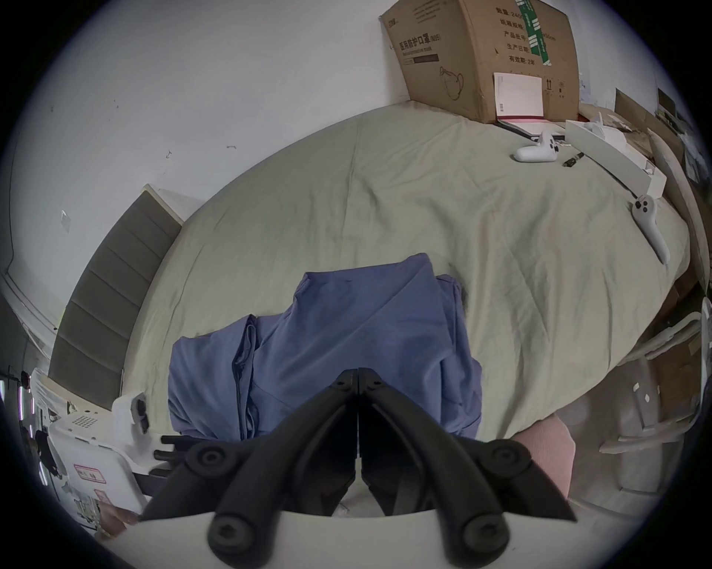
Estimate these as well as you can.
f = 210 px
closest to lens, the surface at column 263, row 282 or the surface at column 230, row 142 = The surface at column 263, row 282
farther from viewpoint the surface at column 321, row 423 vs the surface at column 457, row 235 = The surface at column 457, row 235
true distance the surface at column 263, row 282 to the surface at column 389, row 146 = 42.1 cm
